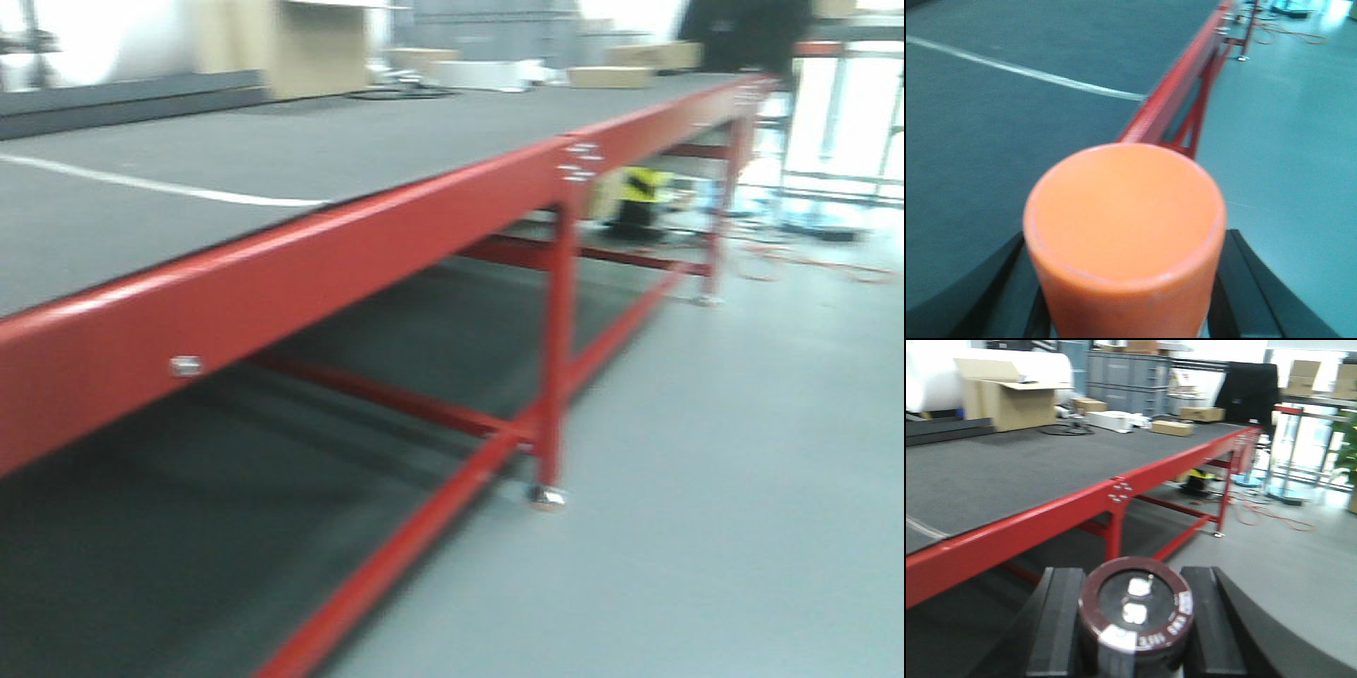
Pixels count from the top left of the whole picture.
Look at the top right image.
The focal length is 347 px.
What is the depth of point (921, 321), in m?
0.07
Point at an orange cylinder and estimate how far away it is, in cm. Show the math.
Position in the image: (1123, 217)
Opposite edges: (1026, 240), (1223, 240)
Span in the image = 1223 - 1026 = 197 px
Actual span ~ 4.6 cm
Distance from the camera = focal length * actual span / span in the image = 347 * 4.6 / 197 = 8.1 cm
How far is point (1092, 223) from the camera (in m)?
0.09
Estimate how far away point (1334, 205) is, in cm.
173.2
